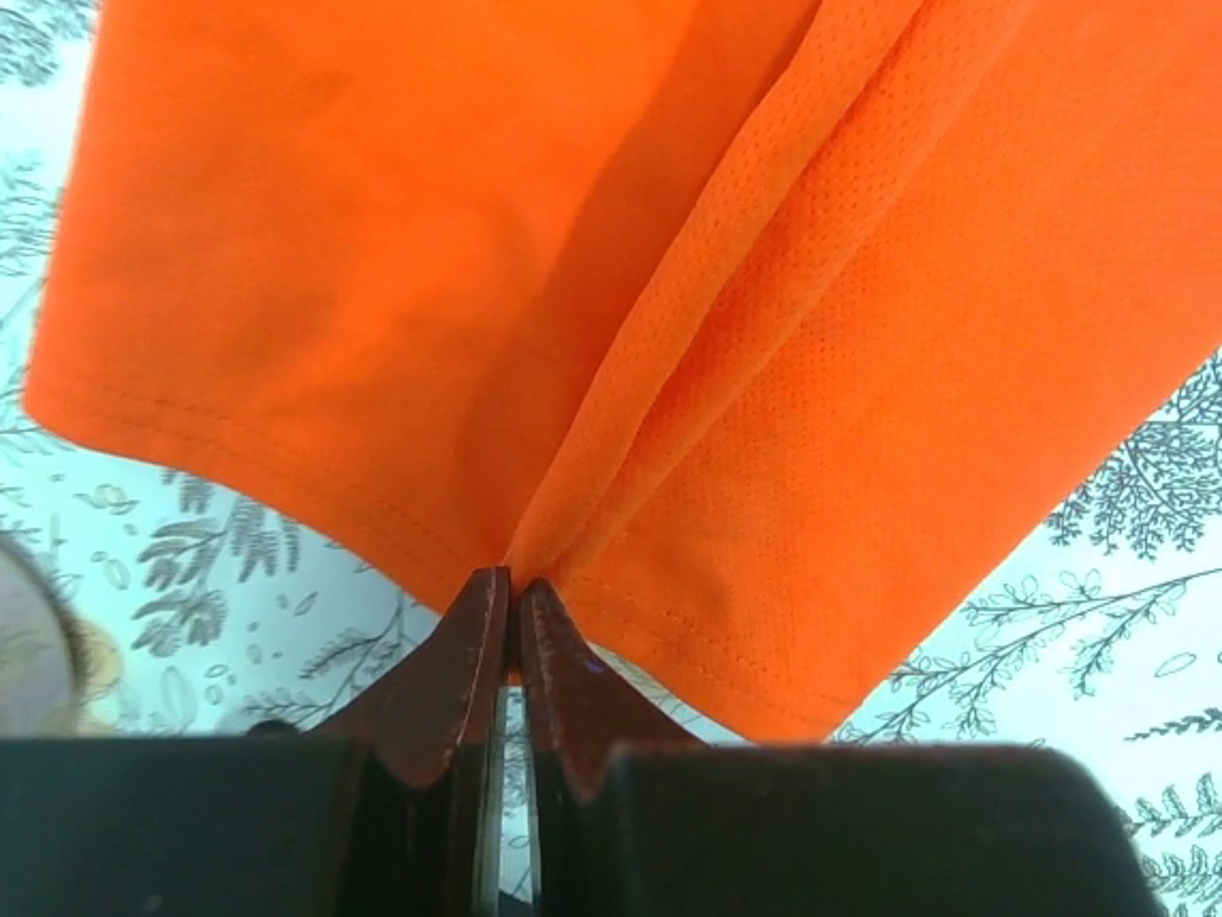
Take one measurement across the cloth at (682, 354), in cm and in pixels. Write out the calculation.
Actual size ≈ 22.3 cm
Opposite edges: (35, 354), (1203, 354)
Apparent size = 1203 - 35 = 1168 px
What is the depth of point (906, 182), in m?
0.13
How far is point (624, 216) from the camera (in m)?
0.15
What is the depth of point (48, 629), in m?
0.21
